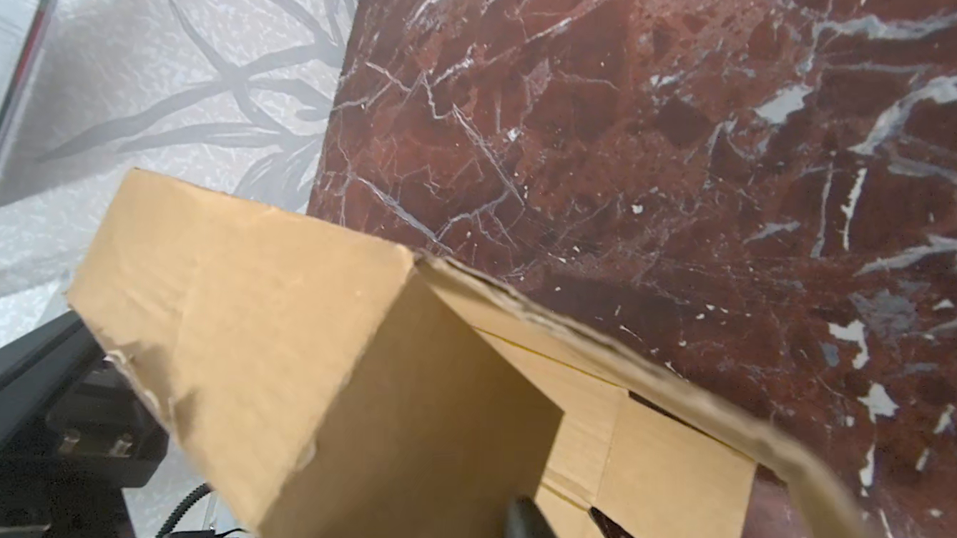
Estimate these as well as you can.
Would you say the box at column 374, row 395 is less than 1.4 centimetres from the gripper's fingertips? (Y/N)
N
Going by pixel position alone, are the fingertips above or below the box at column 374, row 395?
below
